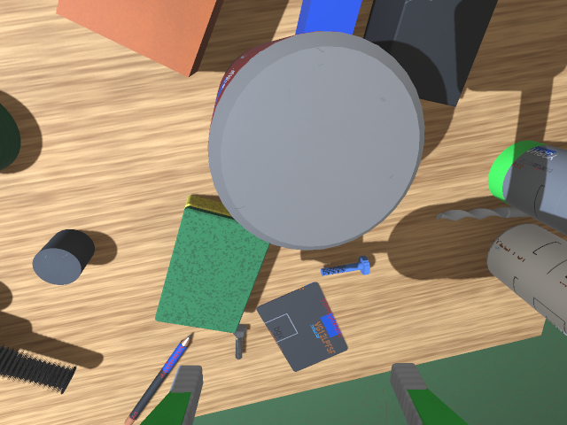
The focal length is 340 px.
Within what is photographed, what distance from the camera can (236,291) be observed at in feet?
0.759

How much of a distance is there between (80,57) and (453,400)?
2.198 meters

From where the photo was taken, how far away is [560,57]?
222mm

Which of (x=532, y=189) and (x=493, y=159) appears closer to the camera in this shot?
(x=532, y=189)

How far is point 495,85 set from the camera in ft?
0.733

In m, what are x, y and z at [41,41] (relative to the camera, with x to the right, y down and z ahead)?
(-0.126, -0.089, 0.176)

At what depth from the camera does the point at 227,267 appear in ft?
0.729

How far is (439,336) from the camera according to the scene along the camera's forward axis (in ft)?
1.047

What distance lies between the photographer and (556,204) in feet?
0.655

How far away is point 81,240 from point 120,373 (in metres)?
0.130

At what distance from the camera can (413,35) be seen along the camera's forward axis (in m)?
0.161

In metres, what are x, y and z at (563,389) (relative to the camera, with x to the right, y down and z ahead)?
(1.591, 1.003, 1.919)

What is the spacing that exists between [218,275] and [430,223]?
0.541 ft

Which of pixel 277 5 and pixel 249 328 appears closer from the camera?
pixel 277 5

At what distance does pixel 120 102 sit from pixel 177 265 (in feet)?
0.337

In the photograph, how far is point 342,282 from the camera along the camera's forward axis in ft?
0.899
